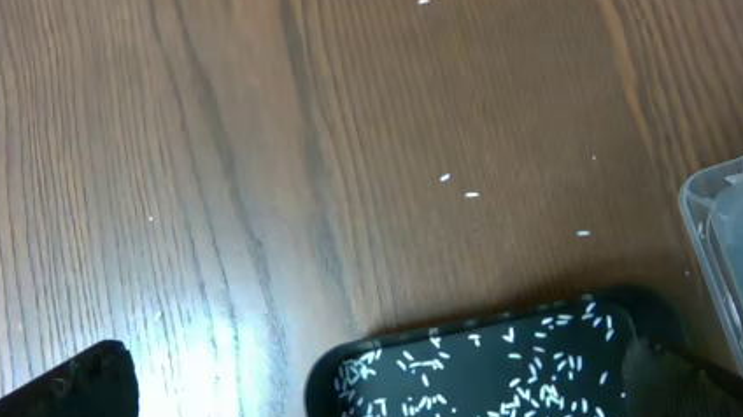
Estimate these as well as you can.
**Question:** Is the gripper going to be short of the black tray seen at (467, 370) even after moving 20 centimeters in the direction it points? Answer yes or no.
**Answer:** no

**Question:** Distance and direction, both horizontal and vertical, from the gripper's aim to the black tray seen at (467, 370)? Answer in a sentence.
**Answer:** The lateral and vertical move bringing the gripper in line with the black tray seen at (467, 370) is 5.1 centimeters to the right and 16.5 centimeters down.

